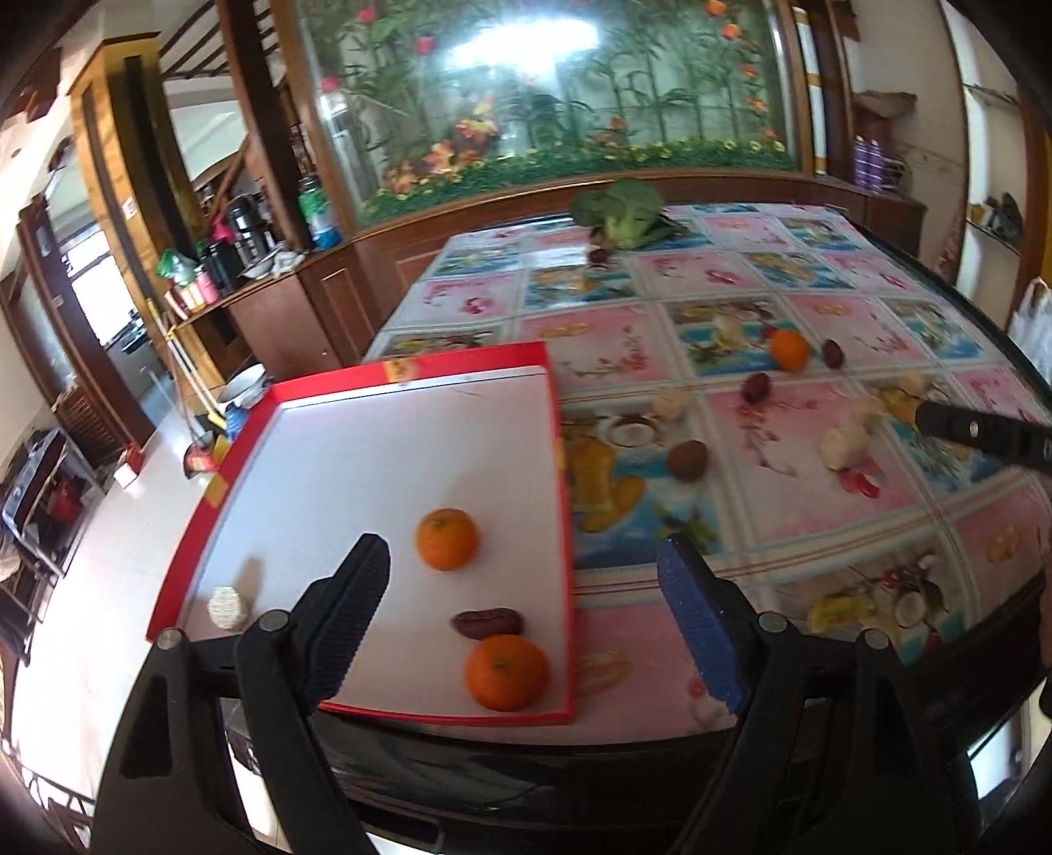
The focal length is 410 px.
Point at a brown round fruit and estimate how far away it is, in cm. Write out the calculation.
Location: (688, 461)
Endpoints: (687, 440), (687, 482)
Apparent size = 482 - 440 = 42 px
Actual size ≈ 2.3 cm
Distance from the camera = focal length · actual size / apparent size = 410 · 2.3 / 42 = 22.5 cm
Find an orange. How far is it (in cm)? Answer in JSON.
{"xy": [505, 672], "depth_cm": 13.2}
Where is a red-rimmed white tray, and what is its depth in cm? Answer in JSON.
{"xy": [348, 452], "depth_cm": 28.4}
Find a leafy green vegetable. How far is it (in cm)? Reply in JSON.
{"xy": [630, 218], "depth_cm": 48.0}
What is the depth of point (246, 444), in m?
0.29
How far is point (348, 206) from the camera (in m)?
1.25
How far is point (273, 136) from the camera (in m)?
1.03
